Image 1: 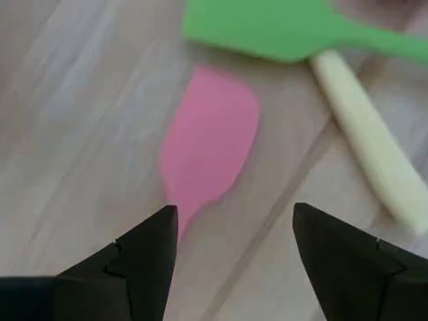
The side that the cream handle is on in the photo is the right.
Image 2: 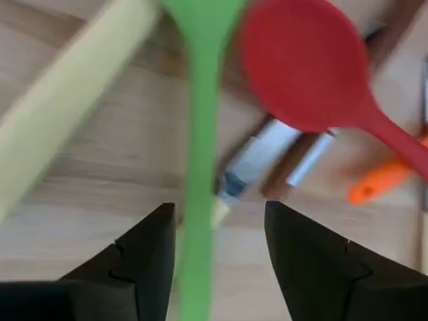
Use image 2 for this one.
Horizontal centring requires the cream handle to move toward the right.
